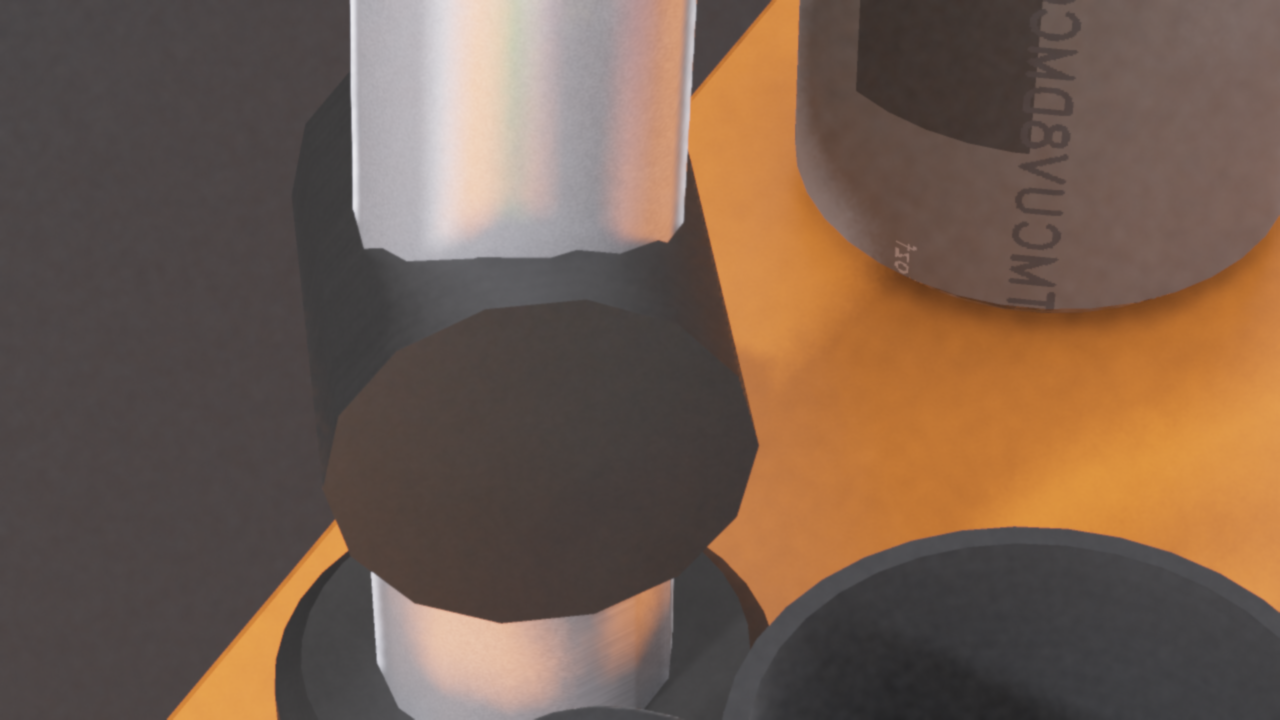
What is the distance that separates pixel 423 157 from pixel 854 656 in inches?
3.15

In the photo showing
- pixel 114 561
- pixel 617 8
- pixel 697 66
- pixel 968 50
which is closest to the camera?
pixel 617 8

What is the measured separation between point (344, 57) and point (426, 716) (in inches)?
17.55

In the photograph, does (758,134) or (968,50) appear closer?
(968,50)

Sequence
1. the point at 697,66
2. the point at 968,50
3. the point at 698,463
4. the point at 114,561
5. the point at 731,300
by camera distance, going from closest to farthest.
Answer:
the point at 698,463, the point at 968,50, the point at 731,300, the point at 114,561, the point at 697,66

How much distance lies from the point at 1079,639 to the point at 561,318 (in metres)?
0.076

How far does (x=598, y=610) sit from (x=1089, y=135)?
0.521ft

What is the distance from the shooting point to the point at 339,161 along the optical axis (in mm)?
480

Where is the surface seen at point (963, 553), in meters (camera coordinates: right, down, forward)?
(0.039, 0.023, 0.448)

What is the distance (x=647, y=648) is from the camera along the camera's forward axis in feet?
1.663

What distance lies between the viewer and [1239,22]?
0.593m

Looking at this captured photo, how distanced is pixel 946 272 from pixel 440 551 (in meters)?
0.178

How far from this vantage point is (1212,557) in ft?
1.923

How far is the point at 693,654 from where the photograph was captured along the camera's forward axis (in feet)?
1.710

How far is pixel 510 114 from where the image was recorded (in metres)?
0.435

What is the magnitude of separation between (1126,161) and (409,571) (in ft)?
0.597

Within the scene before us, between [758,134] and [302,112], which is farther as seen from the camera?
[302,112]

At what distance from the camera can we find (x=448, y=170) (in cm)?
44.3

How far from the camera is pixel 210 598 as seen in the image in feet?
3.152

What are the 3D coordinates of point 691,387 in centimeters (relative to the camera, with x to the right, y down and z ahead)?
(0.6, 0.3, 45.5)

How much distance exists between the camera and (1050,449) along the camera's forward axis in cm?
60.5

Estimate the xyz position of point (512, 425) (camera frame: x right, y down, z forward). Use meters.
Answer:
(-0.016, 0.008, 0.455)
